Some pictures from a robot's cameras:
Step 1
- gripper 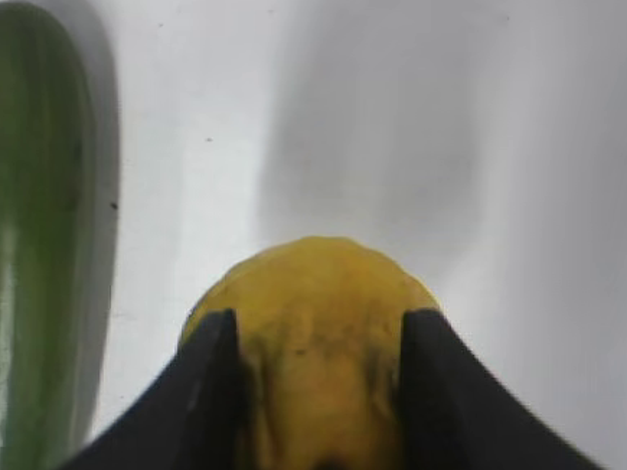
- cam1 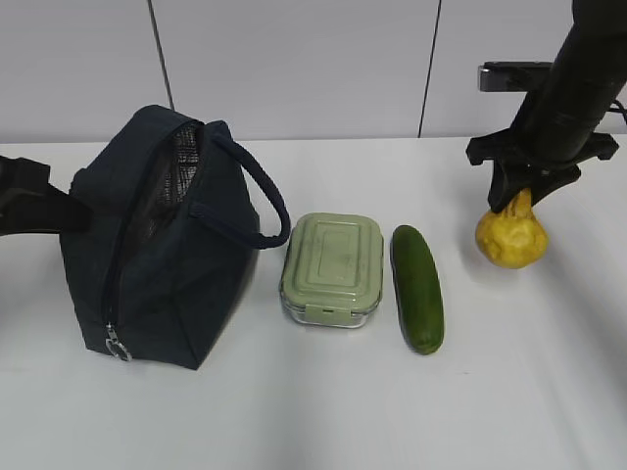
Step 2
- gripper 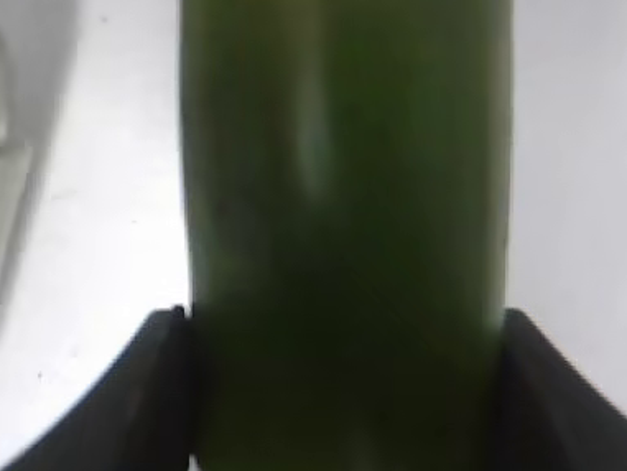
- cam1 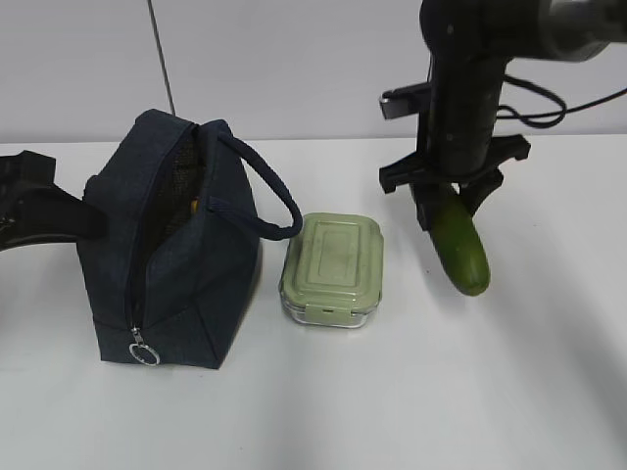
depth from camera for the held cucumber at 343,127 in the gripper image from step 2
about 8.4 cm

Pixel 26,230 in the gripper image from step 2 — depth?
about 21.0 cm

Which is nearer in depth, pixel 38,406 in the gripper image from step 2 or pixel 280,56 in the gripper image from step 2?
pixel 280,56 in the gripper image from step 2

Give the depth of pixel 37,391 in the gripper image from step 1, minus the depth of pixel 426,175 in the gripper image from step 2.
11.9 cm

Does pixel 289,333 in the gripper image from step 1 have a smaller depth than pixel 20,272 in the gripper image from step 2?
yes

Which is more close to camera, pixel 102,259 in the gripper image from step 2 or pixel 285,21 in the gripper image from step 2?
pixel 285,21 in the gripper image from step 2

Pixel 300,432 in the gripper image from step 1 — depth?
about 9.8 cm

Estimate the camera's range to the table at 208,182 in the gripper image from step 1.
about 22.0 cm

